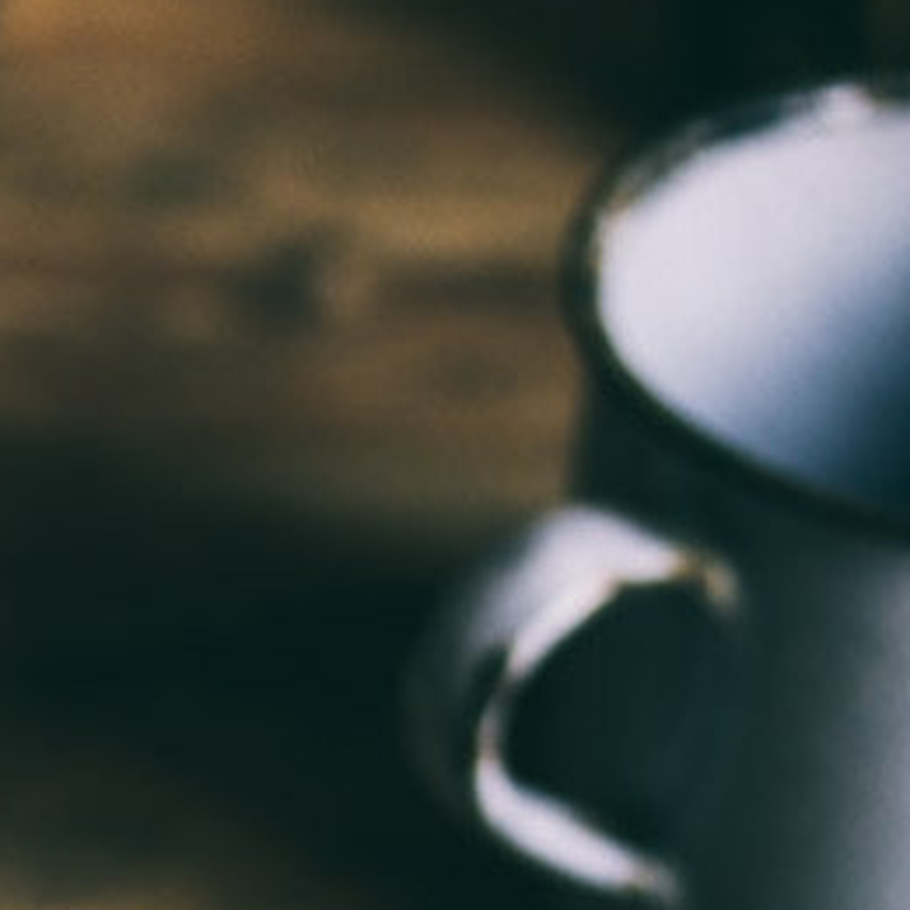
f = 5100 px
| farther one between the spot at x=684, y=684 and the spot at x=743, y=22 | the spot at x=743, y=22 |
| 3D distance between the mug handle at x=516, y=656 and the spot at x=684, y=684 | 1.8 cm |
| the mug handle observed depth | 46.0 cm |
